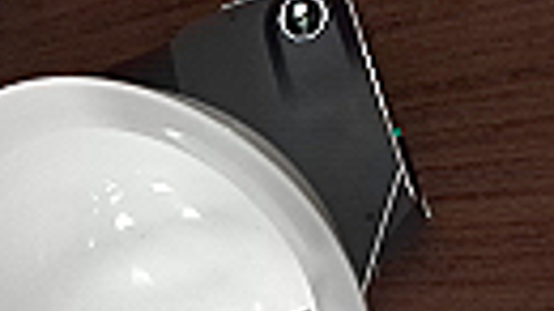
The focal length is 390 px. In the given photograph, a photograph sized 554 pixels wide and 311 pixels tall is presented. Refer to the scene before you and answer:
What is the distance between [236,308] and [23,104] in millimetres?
115

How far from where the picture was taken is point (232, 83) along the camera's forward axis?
465 millimetres

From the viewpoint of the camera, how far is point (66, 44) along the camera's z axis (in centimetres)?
76.9

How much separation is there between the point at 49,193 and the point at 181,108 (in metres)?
0.073

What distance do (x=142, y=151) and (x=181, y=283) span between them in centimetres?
5.7

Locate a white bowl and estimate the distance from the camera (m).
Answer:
(108, 240), 0.163 m

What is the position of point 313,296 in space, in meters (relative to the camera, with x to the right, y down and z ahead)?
(0.013, 0.053, 0.143)

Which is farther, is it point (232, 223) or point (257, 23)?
point (257, 23)

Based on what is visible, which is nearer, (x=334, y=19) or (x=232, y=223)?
(x=232, y=223)

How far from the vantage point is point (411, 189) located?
42.1 centimetres

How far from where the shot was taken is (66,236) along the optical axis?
0.164m

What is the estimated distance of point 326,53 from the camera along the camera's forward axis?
0.435 meters

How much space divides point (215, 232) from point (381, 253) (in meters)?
0.319

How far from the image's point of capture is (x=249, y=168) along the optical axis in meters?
0.137

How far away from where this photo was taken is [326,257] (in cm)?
13.5

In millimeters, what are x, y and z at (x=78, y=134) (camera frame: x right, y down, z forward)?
(-78, -8, 150)

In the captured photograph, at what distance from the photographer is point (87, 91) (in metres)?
0.141
